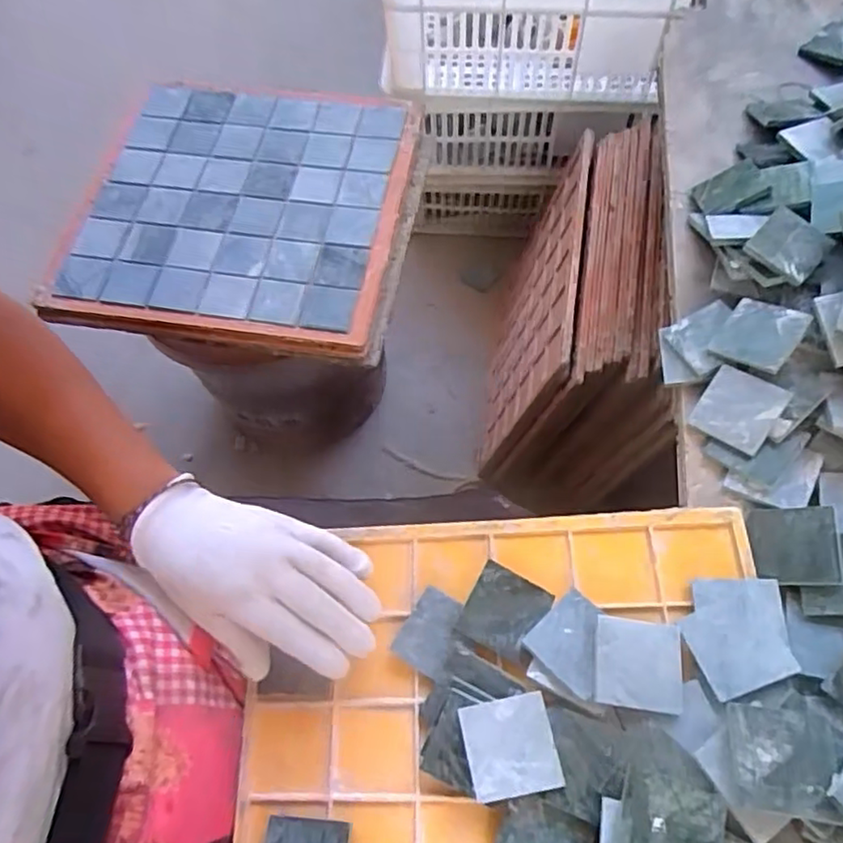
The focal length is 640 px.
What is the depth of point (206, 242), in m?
0.677
